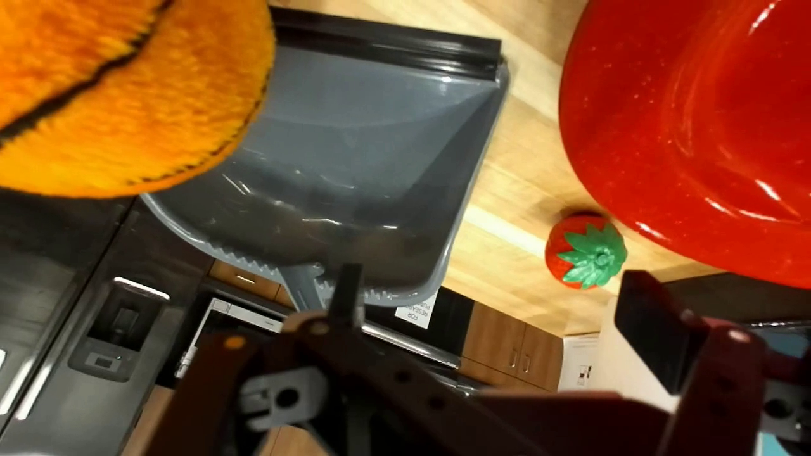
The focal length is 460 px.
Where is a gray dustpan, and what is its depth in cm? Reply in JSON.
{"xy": [354, 164], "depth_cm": 30.2}
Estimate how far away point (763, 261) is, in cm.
21.2
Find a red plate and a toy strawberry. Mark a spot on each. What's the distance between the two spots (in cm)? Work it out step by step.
Red plate: pixel (608, 127), depth ≈ 17.4 cm
Toy strawberry: pixel (586, 253), depth ≈ 25.6 cm
Difference across the image ≈ 5.7 cm
Depth difference = 25.6 - 17.4 = 8.2 cm
Distance = √(difference across the image² + depth difference²) = √(5.7² + 8.2²) = 10.0 cm
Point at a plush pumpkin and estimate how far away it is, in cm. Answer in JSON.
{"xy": [139, 95], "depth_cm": 12.7}
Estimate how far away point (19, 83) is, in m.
0.113
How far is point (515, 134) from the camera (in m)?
0.226
